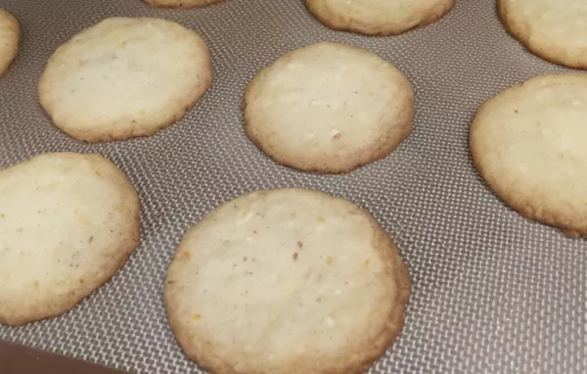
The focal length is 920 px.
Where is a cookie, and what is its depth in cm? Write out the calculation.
Pixel: (125, 78)
Edge pixels: (41, 102), (209, 55)
Size in the image = sqrt((209 - 41)**2 + (102 - 55)**2) = 174 px
True size ~ 6.4 cm
Distance = focal length * true size / size in the image = 920 * 6.4 / 174 = 33.8 cm
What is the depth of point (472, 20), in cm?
35.6
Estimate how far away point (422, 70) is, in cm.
34.1
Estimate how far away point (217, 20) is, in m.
0.366
